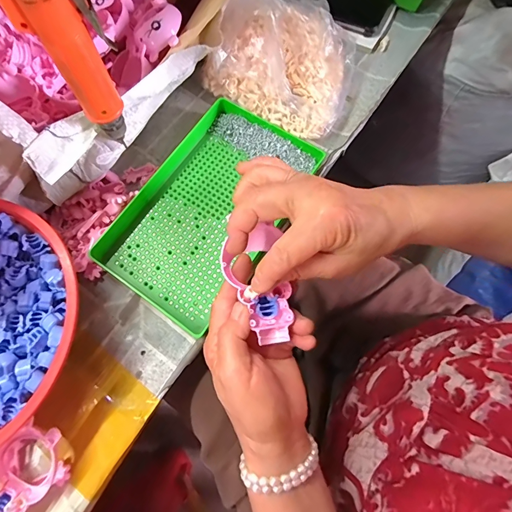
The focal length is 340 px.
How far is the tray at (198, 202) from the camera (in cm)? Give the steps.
Edge pixels: (264, 120), (143, 298)
Real size ~ 24.3 cm
Size in pixels = sqrt((264 - 143)**2 + (298 - 120)**2) = 215 px
Distance = focal length * real size / size in pixels = 340 * 24.3 / 215 = 38.4 cm
